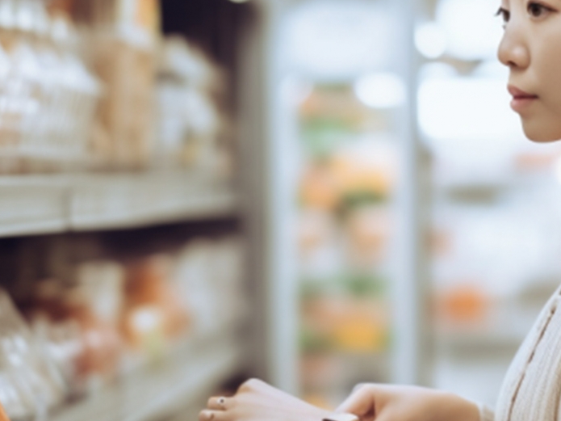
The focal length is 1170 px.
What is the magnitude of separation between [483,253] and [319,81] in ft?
6.33

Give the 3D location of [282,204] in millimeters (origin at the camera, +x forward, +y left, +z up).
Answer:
(4449, -12, 21)

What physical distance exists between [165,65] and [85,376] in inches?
42.2

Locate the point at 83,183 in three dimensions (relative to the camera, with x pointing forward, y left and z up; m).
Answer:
(2.55, 0.42, 0.06)

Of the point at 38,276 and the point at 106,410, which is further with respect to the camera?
the point at 38,276

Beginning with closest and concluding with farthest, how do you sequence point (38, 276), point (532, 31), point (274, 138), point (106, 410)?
point (532, 31)
point (106, 410)
point (38, 276)
point (274, 138)

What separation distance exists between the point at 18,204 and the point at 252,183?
2.29 m

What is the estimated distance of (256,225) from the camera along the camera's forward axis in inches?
174

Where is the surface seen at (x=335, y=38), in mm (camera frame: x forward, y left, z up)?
(4535, -215, 664)

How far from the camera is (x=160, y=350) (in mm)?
3275

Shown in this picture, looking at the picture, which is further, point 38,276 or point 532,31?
point 38,276

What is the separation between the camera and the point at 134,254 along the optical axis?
3.91 m

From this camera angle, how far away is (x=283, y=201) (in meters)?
4.46

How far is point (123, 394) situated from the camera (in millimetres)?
2794

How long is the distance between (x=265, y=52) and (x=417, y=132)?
0.66m

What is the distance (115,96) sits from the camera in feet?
9.62

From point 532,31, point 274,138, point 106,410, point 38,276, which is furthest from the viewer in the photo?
point 274,138

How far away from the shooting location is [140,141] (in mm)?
3096

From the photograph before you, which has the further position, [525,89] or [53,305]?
[53,305]

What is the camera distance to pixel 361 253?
499 centimetres

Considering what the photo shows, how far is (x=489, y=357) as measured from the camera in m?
6.33

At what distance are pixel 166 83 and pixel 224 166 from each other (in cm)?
81

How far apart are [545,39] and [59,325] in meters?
1.63
